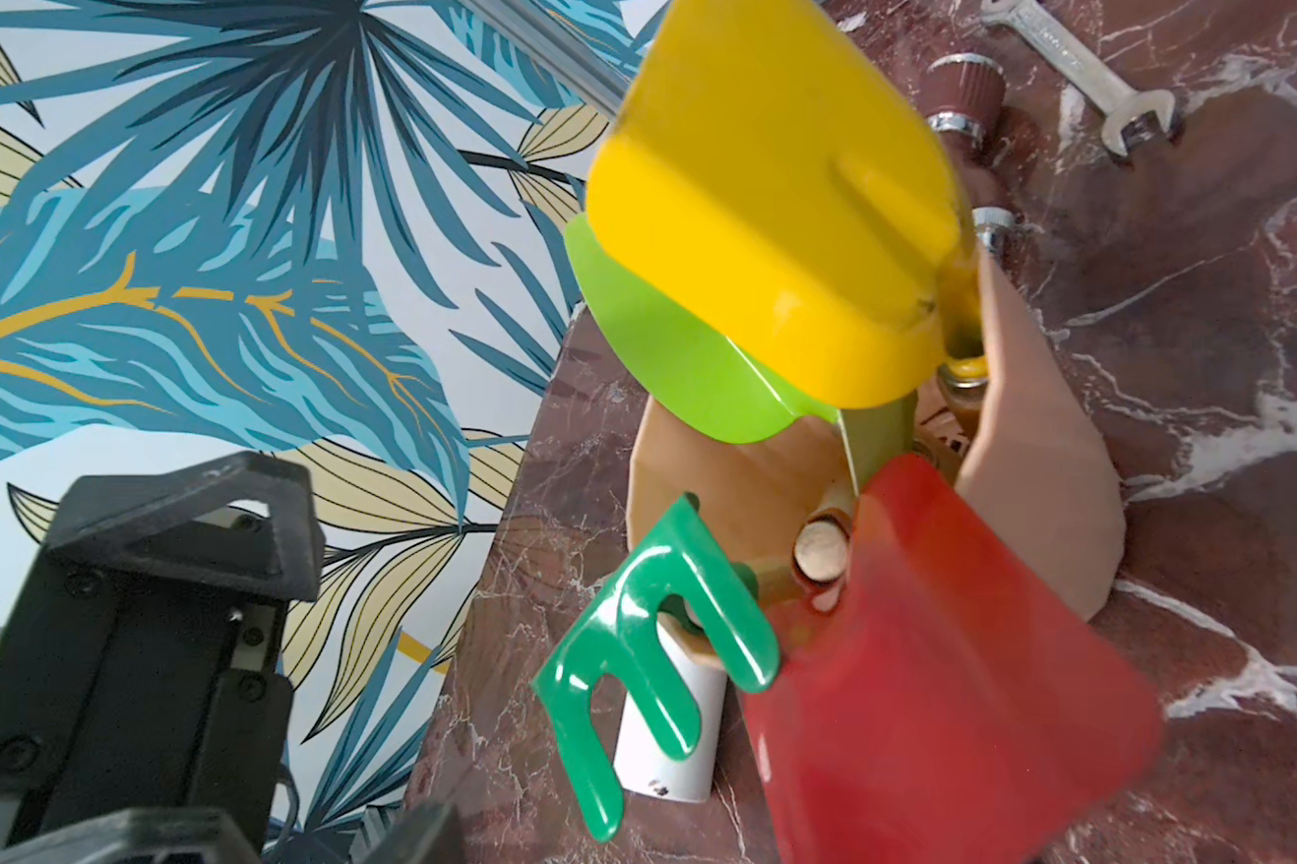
If you widened the canvas to add room next to the yellow scoop at pixel x=772, y=181 on the side away from the silver wrench at pixel x=1077, y=68, which edge would you extend, right or left?
(A) left (B) right
=> A
Would the right arm have the shorter reach to the silver wrench at pixel x=1077, y=68, if arms stood at the photo's left and right edges?
(A) yes (B) no
=> A
